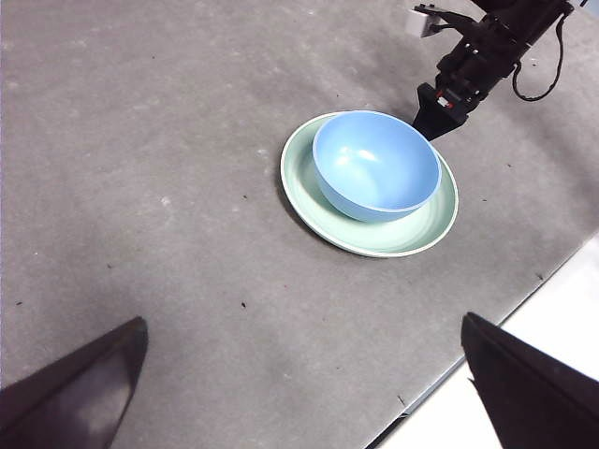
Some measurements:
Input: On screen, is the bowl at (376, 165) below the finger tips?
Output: no
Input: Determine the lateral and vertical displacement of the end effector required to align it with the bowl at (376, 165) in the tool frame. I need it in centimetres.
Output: 8.1 centimetres right, 3.7 centimetres down
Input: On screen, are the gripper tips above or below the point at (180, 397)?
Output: above
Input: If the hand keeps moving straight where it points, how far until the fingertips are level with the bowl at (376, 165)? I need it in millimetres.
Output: 384 millimetres
